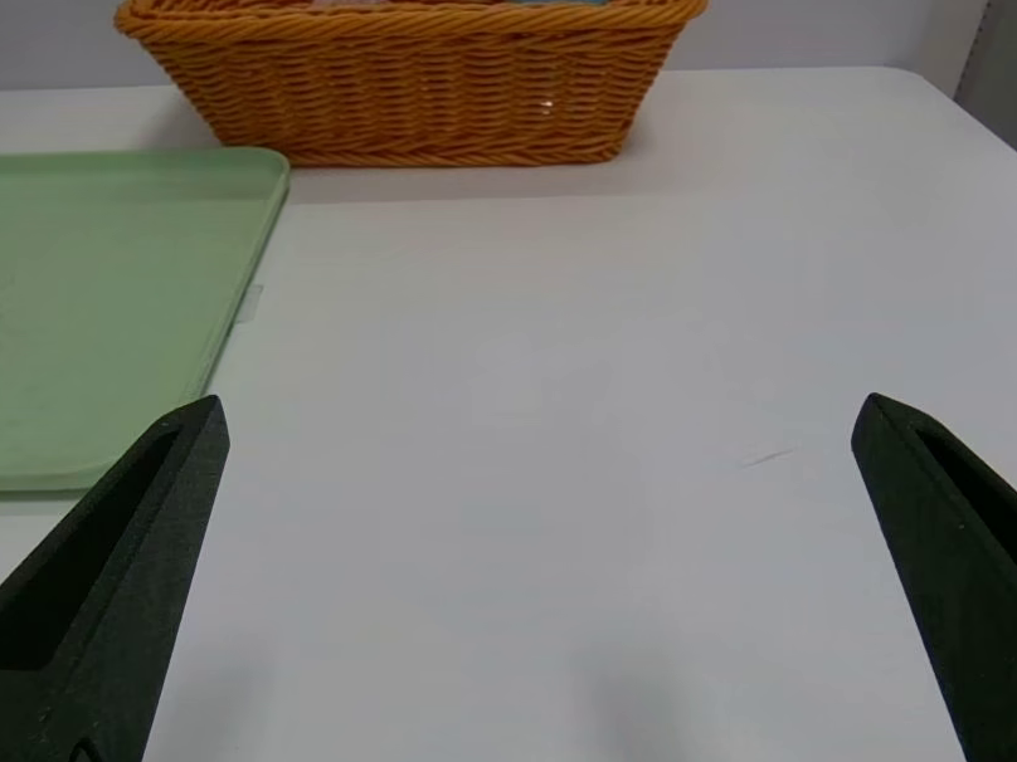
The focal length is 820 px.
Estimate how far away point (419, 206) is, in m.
0.42
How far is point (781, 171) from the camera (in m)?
0.44
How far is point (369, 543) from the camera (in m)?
0.25
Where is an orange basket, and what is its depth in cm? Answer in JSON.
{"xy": [407, 82], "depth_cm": 41.0}
